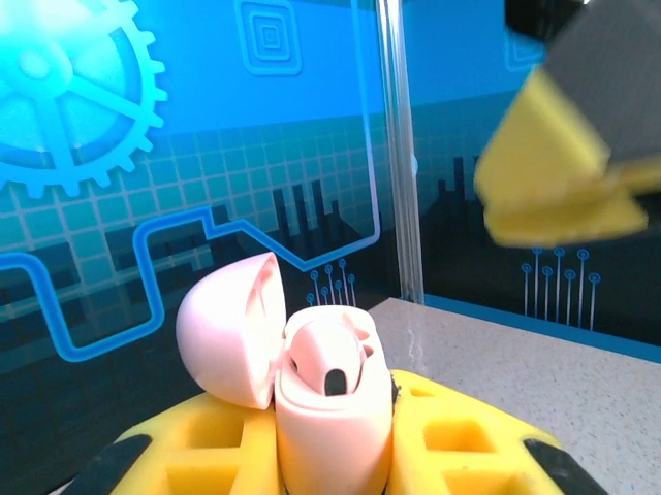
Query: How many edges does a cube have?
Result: A cube has twelve edges.
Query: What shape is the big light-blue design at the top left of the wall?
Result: A round, toothed gear
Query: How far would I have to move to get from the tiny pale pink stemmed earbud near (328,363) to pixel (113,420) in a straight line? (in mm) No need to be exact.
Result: 587 mm.
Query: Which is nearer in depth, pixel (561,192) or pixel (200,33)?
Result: Pixel (561,192).
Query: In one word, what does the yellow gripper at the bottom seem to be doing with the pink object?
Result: Holding
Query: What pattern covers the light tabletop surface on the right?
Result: It is covered in small, fine speckles.
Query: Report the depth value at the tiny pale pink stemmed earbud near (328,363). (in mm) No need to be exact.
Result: 67 mm.
